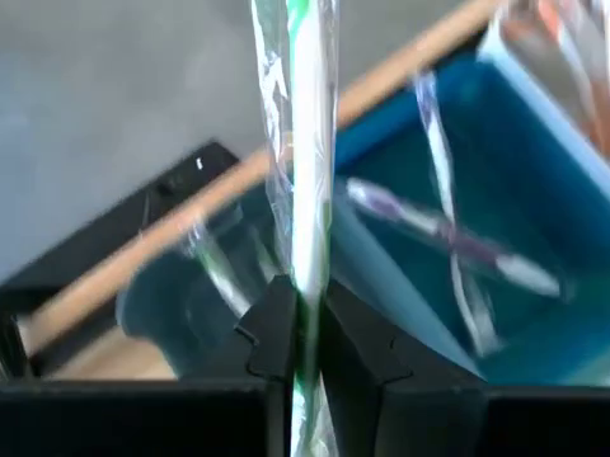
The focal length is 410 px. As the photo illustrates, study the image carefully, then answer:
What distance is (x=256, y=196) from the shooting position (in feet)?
0.824

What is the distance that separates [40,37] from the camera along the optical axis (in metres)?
1.221

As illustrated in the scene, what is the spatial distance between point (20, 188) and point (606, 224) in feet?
4.427

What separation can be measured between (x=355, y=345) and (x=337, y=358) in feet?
0.036

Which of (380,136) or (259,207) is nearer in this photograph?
(259,207)

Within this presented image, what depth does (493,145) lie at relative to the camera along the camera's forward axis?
0.316 meters

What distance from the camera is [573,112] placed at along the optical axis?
0.881ft

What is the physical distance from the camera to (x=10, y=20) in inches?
48.19

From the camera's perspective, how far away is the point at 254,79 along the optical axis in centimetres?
120.0

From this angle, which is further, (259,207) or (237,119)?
(237,119)

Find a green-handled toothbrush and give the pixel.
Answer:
[301, 178]

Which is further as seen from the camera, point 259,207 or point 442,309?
point 442,309

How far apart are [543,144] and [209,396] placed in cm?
29.5

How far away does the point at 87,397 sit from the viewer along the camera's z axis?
0.033 metres

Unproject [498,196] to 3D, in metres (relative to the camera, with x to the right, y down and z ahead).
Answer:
(0.143, -0.024, 0.319)

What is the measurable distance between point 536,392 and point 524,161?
0.299m

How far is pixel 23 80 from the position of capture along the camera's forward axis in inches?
47.18

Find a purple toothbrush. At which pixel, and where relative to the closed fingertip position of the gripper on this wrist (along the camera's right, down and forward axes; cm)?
(455, 241), offset (9.3, -1.2, 15.4)

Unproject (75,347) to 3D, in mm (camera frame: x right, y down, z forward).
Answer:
(-165, 86, 280)
